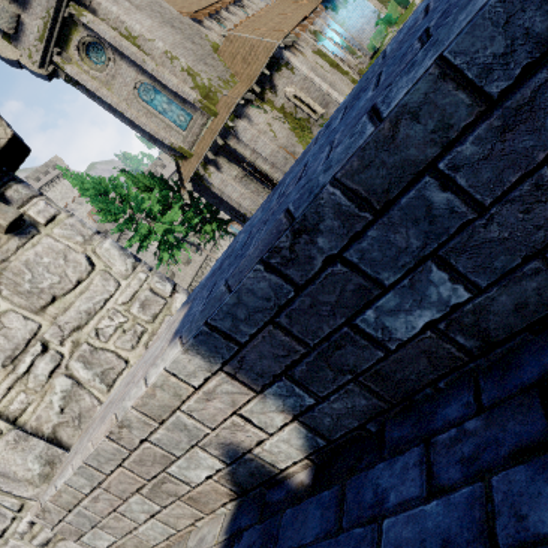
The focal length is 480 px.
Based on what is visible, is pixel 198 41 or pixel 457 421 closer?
pixel 457 421

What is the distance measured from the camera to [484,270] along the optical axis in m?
1.72

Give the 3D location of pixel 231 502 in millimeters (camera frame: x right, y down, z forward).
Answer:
(-285, 1525, 3142)

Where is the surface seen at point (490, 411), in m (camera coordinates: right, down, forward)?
(0.82, 0.52, 1.82)

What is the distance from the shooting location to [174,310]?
6.63 metres

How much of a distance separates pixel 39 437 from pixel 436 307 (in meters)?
4.20

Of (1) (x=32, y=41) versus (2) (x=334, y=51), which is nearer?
(1) (x=32, y=41)

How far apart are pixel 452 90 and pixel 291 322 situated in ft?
3.57

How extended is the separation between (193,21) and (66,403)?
3337 centimetres

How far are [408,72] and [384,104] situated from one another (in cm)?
11

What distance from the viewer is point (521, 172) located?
150cm

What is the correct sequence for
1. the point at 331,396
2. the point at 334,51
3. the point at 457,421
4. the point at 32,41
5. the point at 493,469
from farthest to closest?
the point at 334,51 > the point at 32,41 > the point at 331,396 > the point at 457,421 > the point at 493,469

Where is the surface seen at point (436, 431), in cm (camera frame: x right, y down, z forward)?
(68, 66, 201)

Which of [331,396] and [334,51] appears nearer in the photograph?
[331,396]

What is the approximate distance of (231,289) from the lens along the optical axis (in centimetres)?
206

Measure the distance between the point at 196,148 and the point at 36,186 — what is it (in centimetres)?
5924

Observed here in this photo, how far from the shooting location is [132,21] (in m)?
27.7

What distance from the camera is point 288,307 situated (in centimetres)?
203

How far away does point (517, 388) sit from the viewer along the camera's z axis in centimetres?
178

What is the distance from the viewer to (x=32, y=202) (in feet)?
20.9

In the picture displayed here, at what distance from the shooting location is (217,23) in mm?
35461

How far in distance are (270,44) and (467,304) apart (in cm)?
3060

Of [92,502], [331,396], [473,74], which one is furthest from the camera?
[92,502]
